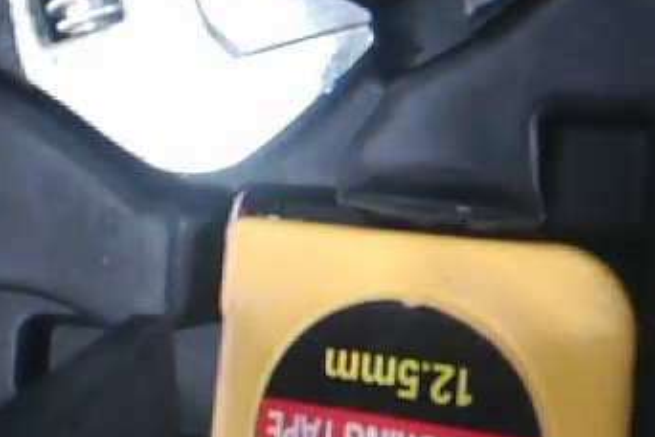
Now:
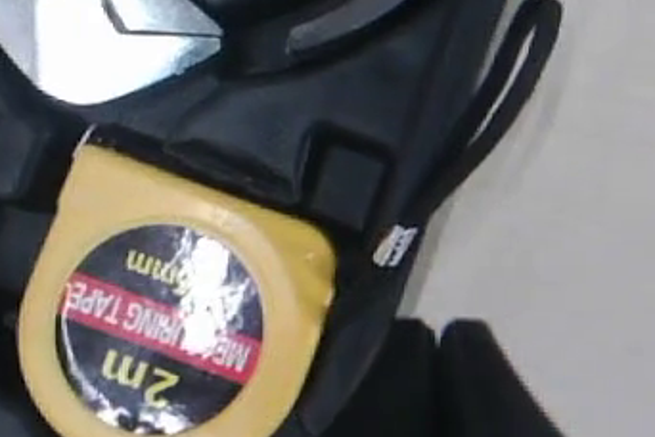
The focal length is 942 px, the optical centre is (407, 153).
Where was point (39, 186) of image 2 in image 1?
[194, 294]
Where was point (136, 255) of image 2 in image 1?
[336, 355]
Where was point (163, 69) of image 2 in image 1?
[308, 91]
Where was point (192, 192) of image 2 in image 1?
[390, 250]
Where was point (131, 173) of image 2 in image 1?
[302, 246]
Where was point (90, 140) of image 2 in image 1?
[243, 213]
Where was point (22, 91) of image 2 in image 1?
[135, 176]
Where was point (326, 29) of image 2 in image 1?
out of view
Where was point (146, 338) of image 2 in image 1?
out of view
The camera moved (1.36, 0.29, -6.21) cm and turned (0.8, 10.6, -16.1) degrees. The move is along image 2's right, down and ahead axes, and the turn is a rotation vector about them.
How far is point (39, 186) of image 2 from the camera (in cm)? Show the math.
Match in image 1: (194, 294)
Lens distortion: small
Without the rotation = (194, 294) rotated by (-0.8, -10.6, 16.1) degrees = (-34, 223)
Parallax in x = -34 − 39 = -73 px
Pixels from centre = -34 − 407 = -441 px
Depth = (focal length × move right − pixels from centre × move ahead) / parallax = (942 × 1.36 − (-441) × (-6.21)) / (-73) = (1281.12 − 2738.61) / (-73) = -1457.49 / (-73) = 20.0 cm
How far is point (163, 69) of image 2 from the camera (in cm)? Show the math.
Match in image 1: (308, 91)
Lens distortion: small
Without the rotation = (308, 91) rotated by (-0.8, -10.6, 16.1) degrees = (149, 51)
Parallax in y = 51 − 69 = -18 px
Pixels from centre = 51 − 153 = -102 px
Depth = (focal length × move down − pixels from centre × move ahead) / parallax = (942 × 0.29 − (-102) × (-6.21)) / (-18) = (273.18 − 633.42) / (-18) = -360.24 / (-18) = 20.0 cm
